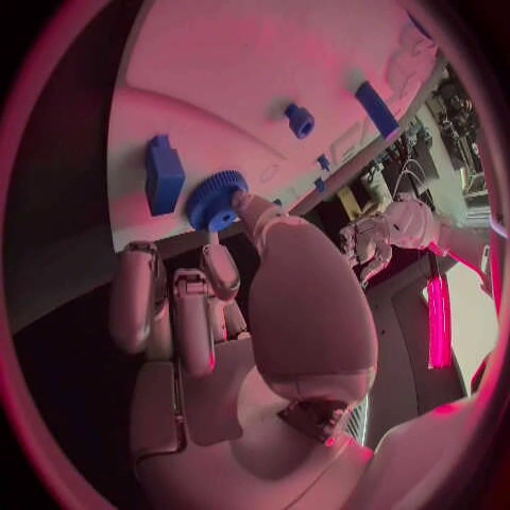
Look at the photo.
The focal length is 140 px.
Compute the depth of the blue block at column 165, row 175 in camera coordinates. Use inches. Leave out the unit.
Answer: 2.0
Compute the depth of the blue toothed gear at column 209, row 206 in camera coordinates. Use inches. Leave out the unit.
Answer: 4.5
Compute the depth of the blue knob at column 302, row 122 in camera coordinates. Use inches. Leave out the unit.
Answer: 2.5
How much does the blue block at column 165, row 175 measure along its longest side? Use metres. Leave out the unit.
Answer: 0.033
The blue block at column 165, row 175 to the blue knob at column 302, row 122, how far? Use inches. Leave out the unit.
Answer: 2.8
